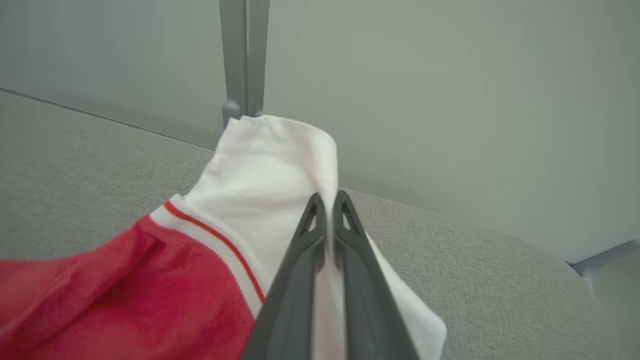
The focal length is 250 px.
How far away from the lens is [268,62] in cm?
41.0

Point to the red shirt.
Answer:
(99, 290)

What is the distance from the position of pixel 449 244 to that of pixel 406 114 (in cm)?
25.7

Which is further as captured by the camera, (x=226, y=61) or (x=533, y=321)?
(x=226, y=61)

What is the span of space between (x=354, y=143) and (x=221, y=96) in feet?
0.909

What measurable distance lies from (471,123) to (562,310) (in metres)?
0.295

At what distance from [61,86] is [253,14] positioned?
50.2cm

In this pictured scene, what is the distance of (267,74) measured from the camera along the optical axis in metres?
0.425

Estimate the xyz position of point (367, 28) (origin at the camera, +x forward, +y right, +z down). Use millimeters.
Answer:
(350, 69, -216)

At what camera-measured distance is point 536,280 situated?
264 mm

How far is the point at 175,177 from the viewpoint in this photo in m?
0.228

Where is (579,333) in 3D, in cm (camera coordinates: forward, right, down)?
(23.6, 26.8, 16.0)

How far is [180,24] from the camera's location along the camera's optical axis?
392mm

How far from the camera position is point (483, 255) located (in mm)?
264

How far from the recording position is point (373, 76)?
0.399 meters

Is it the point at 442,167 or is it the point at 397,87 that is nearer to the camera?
the point at 397,87

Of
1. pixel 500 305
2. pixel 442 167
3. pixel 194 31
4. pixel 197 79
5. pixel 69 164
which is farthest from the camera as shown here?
pixel 442 167

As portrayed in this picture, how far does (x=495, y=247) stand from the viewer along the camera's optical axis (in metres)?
0.281
